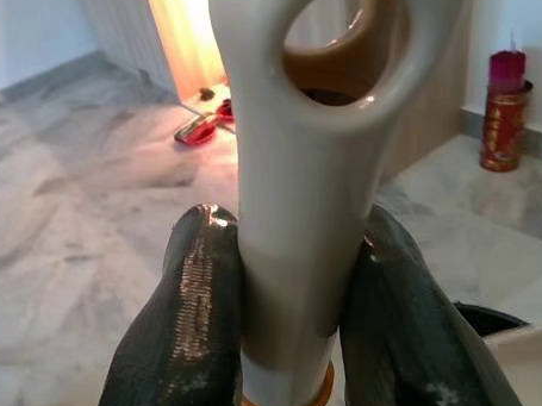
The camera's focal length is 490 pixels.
**Question:** Estimate how far from the lens the cream broom handle at x=304, y=139 is. A rough figure will do.
**Answer:** About 6 cm.

**Question:** Find the distance between the point at x=390, y=301 and the cream broom handle at x=304, y=139. A rough figure will do.
**Answer:** approx 3 cm

**Question:** Please report the distance between the lens and the point at x=488, y=282. A rough figure will do.
**Answer:** It's roughly 101 cm from the lens.

**Question:** Give me the range from the camera to the point at x=242, y=220. A rough figure will do.
**Answer:** 8 cm from the camera.

**Question:** How far does the point at x=203, y=258 lie from the point of view of this shot? A rough figure will do.
**Answer:** Roughly 8 cm.

**Question:** What's the distance to the point at x=321, y=217 from the camera position? A rough figure will do.
**Answer:** It's 7 cm away.

**Question:** How far apart are the point at x=203, y=258 and the point at x=488, y=282 in real space, point to point? A rough figure will do.
**Answer:** My estimate is 106 cm.

**Question:** Tell me the distance from the viewpoint to the point at x=390, y=301. A rough figure will do.
**Answer:** Looks like 7 cm.

